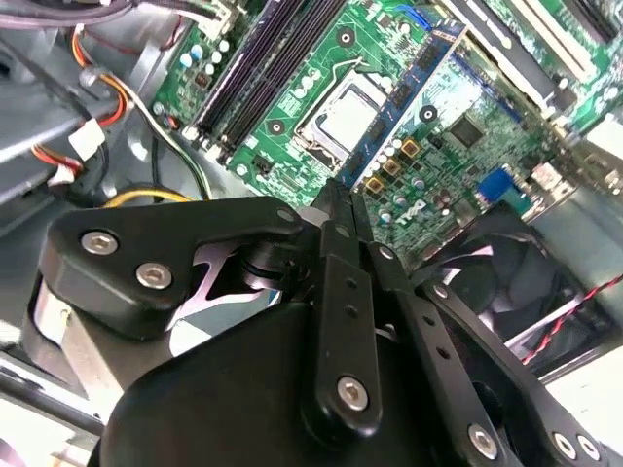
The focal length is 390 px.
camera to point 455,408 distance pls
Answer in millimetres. The z-distance from the camera to point 455,408 is 71 millimetres.
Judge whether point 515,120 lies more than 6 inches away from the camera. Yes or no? yes
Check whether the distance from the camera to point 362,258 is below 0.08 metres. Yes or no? no
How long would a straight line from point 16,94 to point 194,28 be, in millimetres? The distance separating point 16,94 and point 194,28 is roughly 110 millimetres.
